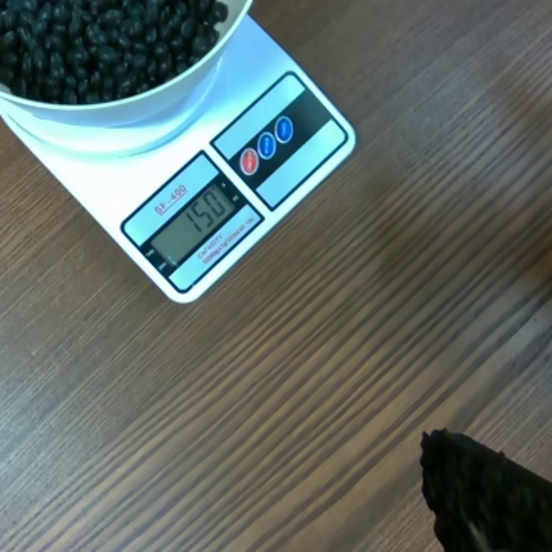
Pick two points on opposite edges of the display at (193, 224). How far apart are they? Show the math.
Actual size: about 5.2 cm
Opposite edges: (161, 255), (225, 195)
Apparent size = sqrt((225 - 161)^2 + (255 - 195)^2) = 88 px
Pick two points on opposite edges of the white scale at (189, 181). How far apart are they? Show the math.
Actual size: about 15.0 cm
Opposite edges: (86, 207), (269, 37)
Apparent size = sqrt((269 - 86)^2 + (207 - 37)^2) = 250 px
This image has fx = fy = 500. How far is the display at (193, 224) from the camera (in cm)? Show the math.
Depth = focal length * actual size / apparent size = 500 * 5.2 / 88 = 29.5 cm
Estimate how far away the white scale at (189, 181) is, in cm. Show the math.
Depth = focal length * actual size / apparent size = 500 * 15.0 / 250 = 30.0 cm
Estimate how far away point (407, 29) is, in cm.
32.5
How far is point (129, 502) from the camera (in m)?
0.30
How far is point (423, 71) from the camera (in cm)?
32.3
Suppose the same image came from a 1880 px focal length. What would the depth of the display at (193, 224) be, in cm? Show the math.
Depth = focal length * actual size / apparent size = 1880 * 5.2 / 88 = 111.1 cm
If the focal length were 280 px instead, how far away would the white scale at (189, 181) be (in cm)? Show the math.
Depth = focal length * actual size / apparent size = 280 * 15.0 / 250 = 16.8 cm
